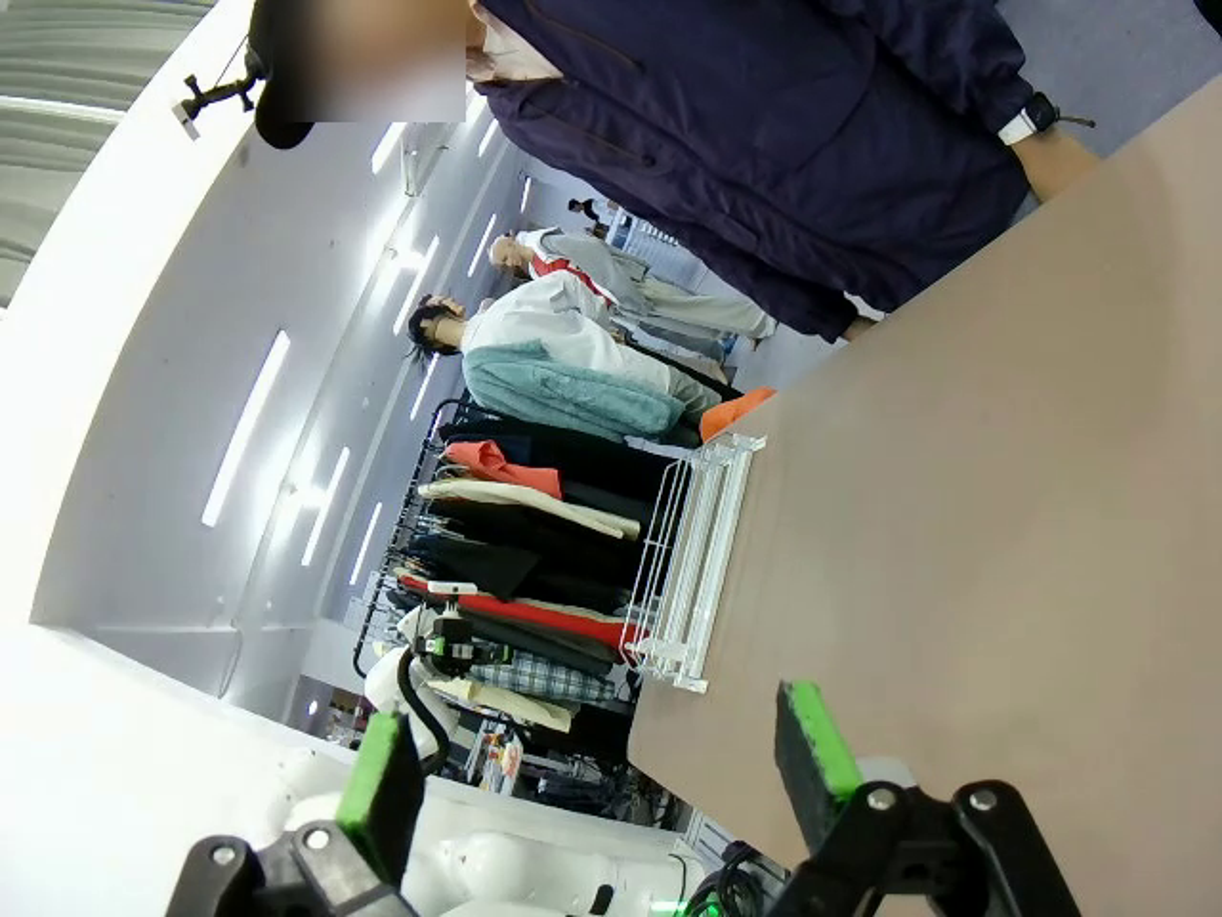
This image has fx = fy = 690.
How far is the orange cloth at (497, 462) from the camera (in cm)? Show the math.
Physical size ≈ 33.3 cm
Edge pixels: (448, 449), (558, 479)
Size in the image = sqrt((558 - 448)^2 + (479 - 449)^2) = 114 px
Distance = focal length * physical size / size in the image = 690 * 33.3 / 114 = 201.6 cm
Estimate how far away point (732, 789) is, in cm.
72.2
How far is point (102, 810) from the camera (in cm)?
113.3
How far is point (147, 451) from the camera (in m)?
2.28
